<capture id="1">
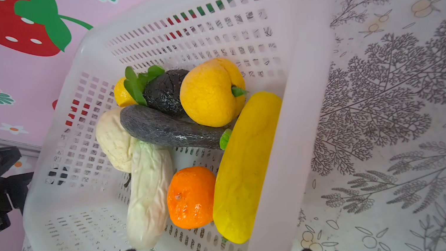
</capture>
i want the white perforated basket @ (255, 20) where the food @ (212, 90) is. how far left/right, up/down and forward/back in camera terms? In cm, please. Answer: left 3 centimetres, then down 4 centimetres, then forward 2 centimetres
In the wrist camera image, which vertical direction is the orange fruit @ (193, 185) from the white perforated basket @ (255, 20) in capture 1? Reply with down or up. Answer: down
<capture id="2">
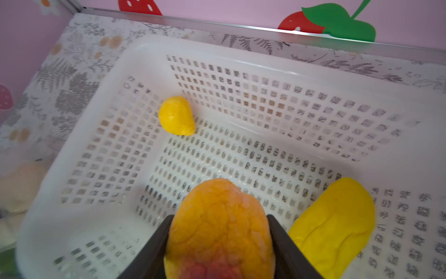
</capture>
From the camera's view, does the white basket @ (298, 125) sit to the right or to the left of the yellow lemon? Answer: right
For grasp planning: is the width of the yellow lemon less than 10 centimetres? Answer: yep
